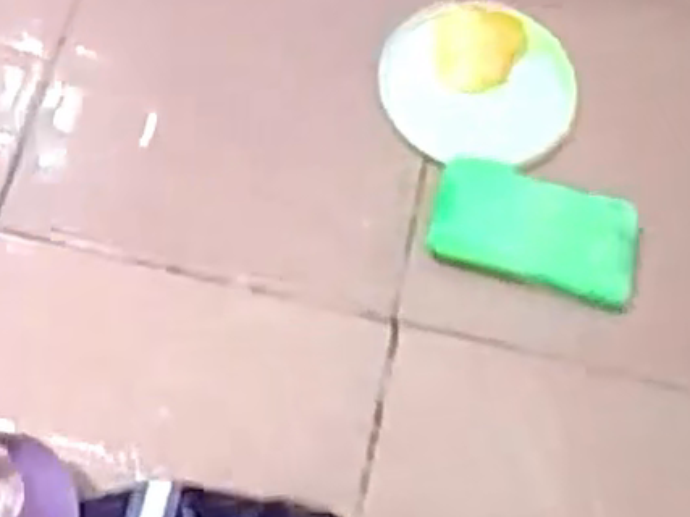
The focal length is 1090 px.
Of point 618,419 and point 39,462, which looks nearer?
point 39,462

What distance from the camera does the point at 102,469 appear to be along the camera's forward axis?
1.584 ft

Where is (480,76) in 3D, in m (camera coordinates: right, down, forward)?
(0.071, -0.095, 0.577)

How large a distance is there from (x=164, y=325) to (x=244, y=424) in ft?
0.203

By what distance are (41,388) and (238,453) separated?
96 mm

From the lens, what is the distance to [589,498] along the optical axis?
0.497 m

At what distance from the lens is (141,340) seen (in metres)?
0.511

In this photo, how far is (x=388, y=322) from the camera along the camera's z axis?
523 millimetres

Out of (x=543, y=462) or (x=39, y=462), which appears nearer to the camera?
(x=39, y=462)

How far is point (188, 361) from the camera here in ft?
1.668

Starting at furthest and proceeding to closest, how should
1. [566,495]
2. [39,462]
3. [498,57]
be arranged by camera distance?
[498,57] → [566,495] → [39,462]

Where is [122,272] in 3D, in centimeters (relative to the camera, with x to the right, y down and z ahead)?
(-10.8, 0.7, 52.4)

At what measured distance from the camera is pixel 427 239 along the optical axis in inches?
20.95

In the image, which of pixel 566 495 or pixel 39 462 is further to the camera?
pixel 566 495

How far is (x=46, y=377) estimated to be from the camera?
0.499m

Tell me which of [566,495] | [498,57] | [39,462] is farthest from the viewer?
[498,57]

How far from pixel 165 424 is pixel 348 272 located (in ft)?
0.373

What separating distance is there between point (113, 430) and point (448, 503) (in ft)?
0.502

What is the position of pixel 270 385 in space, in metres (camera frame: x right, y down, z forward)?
(-0.034, 0.059, 0.505)

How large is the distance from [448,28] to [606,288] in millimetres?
163

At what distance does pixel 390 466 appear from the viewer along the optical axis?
0.490 metres

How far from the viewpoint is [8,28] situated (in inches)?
22.11

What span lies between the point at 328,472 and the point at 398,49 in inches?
8.83
